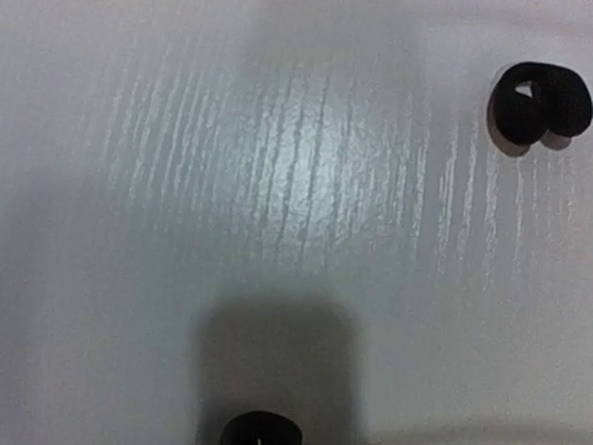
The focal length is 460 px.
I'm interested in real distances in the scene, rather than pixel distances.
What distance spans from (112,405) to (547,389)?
4.33 inches

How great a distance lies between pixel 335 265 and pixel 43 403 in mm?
82

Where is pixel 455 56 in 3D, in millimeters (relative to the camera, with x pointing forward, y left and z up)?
(109, -41, 44)

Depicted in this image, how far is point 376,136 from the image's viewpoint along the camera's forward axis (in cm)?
10.6

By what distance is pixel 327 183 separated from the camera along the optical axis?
0.105 meters

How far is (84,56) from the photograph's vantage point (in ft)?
0.354

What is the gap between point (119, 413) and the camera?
0.098 metres

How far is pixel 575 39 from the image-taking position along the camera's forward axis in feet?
0.364

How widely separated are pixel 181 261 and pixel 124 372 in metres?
0.031

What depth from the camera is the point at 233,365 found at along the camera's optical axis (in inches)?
3.94

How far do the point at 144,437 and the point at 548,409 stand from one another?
0.103 m

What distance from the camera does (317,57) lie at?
108 mm

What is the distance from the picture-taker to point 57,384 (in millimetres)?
99

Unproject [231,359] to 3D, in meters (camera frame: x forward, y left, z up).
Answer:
(0.100, 0.015, -0.031)

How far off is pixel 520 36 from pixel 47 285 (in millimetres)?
143

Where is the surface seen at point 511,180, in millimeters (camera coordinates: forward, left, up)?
(106, -54, 11)

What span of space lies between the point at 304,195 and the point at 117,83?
56 mm

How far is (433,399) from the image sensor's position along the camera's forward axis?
0.100 meters
